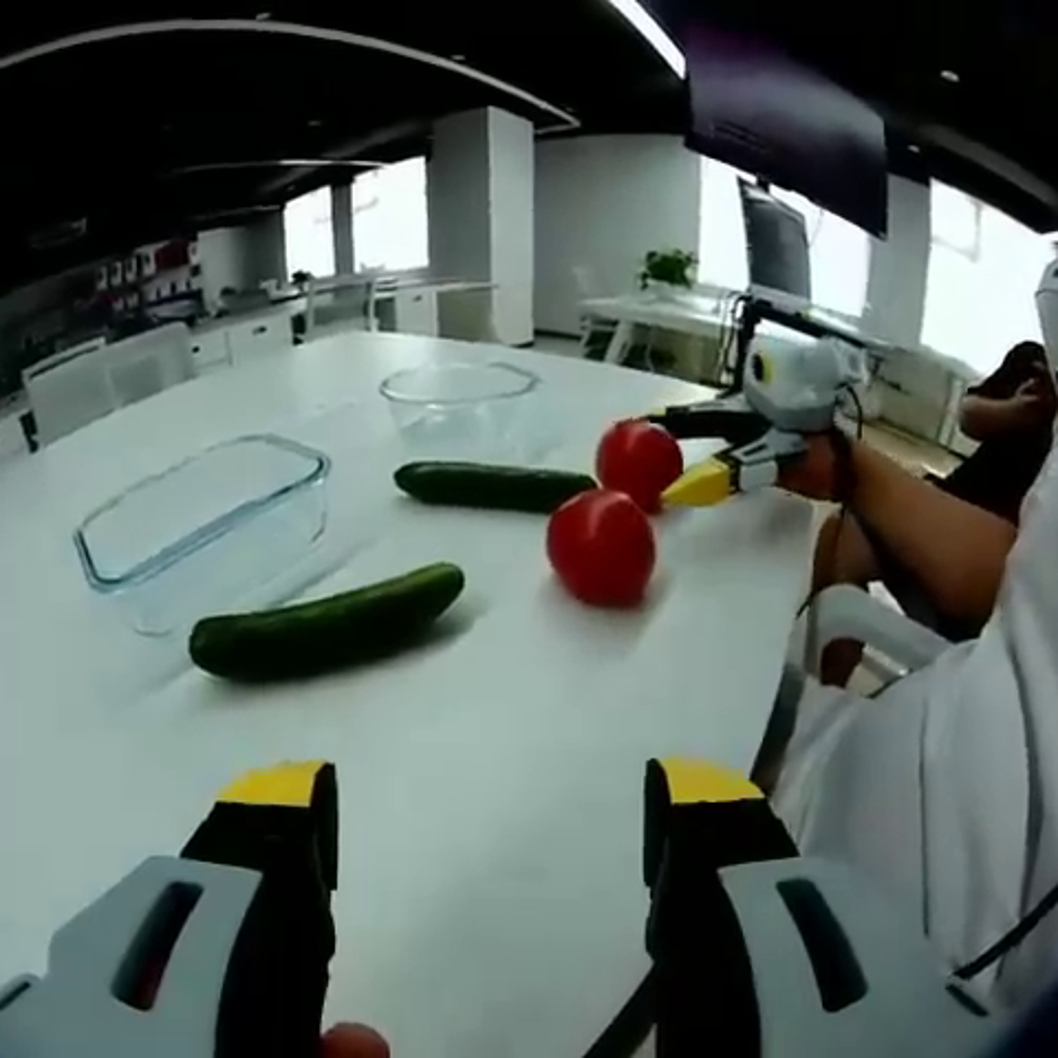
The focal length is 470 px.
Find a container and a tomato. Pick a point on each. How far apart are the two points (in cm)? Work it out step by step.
Container: at (217, 527), depth ≈ 24.5 cm
Tomato: at (598, 530), depth ≈ 25.5 cm
Offset in the image plane ≈ 22.3 cm
Depth offset = 25.5 - 24.5 = 1.0 cm
Total distance = √(offset in the image plane² + depth offset²) = √(22.3² + 1.0²) = 22.3 cm
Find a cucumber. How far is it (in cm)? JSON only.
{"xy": [358, 627], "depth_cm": 23.1}
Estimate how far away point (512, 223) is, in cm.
348.5
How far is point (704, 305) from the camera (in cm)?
217.1
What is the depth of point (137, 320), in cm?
464.8
